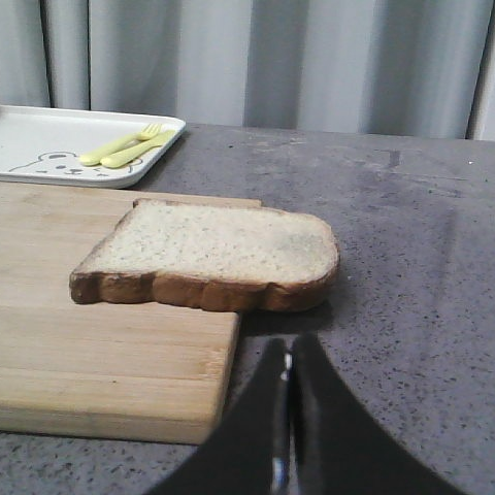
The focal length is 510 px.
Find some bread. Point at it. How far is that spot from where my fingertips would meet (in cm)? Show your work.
Where the fingertips would meet: pixel (299, 375), depth ~ 11.7 cm
Bread: pixel (212, 255), depth ~ 28.5 cm
Forward = object depth - fingertip depth = 28.5 - 11.7 = 16.8 cm
Right of the fingertips ~ -4.4 cm
Down from the fingertips ~ -2.1 cm
Distance = sqrt(forward**2 + right**2 + down**2) = sqrt(16.8**2 + (-4.4)**2 + (-2.1)**2) = 17.5 cm
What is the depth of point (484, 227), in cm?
43.4
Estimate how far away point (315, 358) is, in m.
0.099
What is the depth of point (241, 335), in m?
0.273
